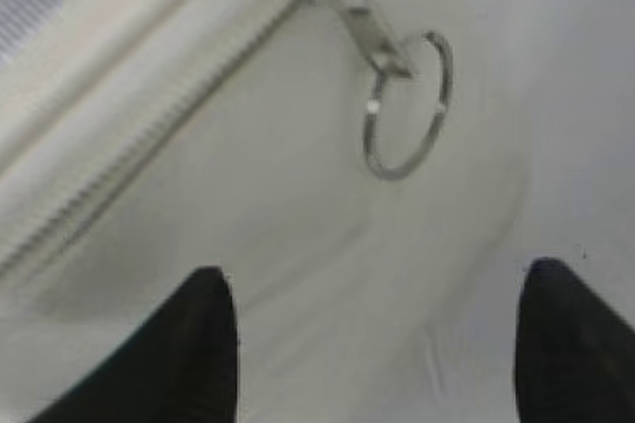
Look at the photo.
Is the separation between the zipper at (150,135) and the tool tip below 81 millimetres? Yes.
